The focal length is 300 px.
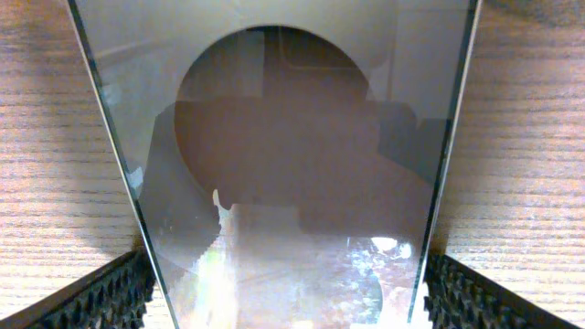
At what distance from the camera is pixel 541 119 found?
7.3 centimetres

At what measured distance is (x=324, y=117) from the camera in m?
0.07

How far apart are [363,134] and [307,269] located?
0.04m

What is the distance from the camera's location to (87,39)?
0.203ft

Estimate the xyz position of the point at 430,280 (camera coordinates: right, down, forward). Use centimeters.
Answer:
(4.2, 3.6, 9.2)

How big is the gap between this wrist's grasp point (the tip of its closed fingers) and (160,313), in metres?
0.05

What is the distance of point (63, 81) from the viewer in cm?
7.1

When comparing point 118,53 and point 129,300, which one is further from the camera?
point 129,300

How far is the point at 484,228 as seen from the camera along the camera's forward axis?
87 millimetres

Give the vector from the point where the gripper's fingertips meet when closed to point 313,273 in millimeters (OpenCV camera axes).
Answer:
(6, -3, -10)

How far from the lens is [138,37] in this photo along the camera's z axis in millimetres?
59

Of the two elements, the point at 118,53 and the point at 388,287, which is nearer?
the point at 118,53

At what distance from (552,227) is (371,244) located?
0.183 feet

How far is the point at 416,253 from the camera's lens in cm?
8.1

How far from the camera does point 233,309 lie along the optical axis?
92 millimetres

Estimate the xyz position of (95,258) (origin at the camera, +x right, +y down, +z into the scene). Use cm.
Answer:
(-6.5, 3.0, 9.5)

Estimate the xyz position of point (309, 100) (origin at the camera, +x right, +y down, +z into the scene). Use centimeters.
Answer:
(0.3, -1.4, 6.4)

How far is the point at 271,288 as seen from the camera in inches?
3.45

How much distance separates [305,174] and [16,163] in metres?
0.08

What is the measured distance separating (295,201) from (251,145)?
0.02m

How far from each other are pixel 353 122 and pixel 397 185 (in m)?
0.02

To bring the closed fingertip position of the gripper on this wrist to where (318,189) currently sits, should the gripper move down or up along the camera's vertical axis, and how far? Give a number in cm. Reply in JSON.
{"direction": "up", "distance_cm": 2.8}

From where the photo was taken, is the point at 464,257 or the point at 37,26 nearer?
the point at 37,26

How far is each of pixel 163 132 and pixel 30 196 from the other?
53mm

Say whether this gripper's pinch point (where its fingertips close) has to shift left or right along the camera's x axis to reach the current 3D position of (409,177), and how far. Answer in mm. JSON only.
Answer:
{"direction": "right", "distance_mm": 28}
